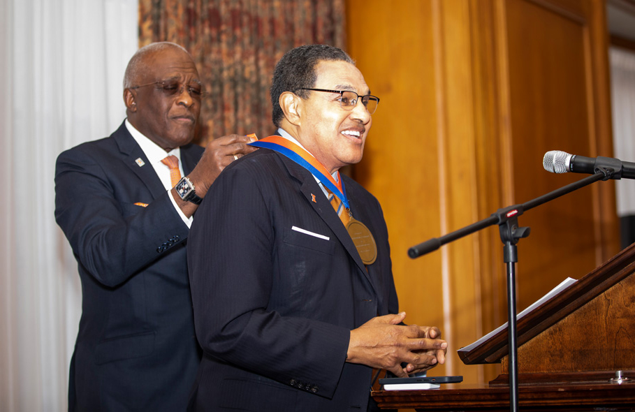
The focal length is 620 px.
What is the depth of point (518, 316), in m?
1.587
